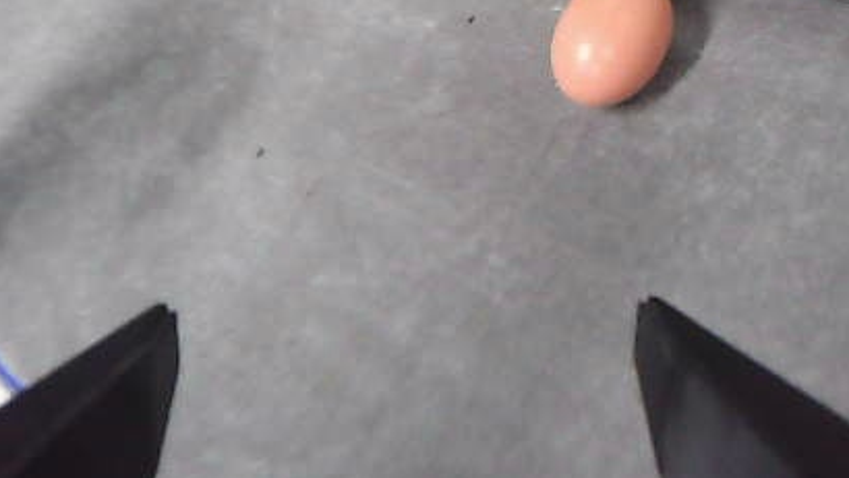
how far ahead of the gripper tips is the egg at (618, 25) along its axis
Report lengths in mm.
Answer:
Estimated 237 millimeters.
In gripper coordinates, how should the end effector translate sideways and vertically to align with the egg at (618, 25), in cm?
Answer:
It's 8.0 centimeters right and 2.7 centimeters down in the gripper's frame.
